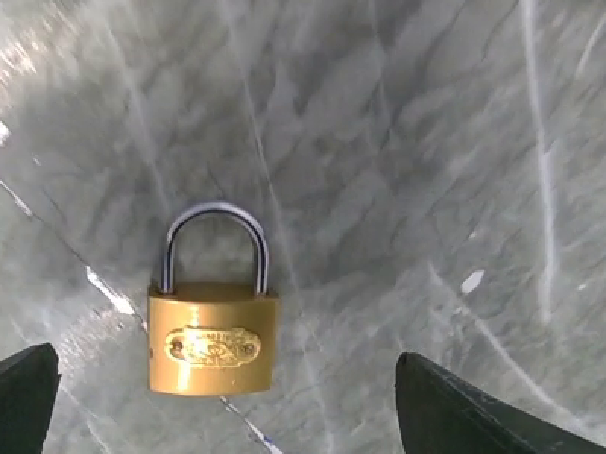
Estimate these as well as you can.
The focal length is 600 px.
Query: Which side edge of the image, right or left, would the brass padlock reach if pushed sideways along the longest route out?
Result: right
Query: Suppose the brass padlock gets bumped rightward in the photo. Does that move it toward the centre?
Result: yes
